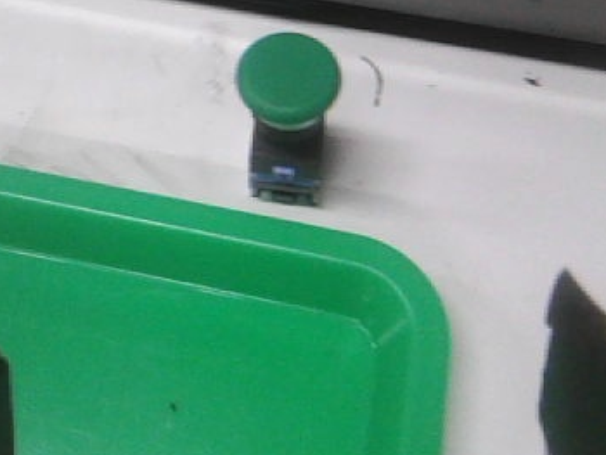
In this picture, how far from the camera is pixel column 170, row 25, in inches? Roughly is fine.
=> 15 in
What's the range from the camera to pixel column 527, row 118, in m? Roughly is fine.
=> 0.38 m
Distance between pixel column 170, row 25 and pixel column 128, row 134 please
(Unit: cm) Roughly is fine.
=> 6 cm
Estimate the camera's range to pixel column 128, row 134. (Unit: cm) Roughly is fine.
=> 37 cm
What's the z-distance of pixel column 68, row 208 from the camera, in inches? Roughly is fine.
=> 13 in
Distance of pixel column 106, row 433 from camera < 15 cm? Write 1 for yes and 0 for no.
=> 0
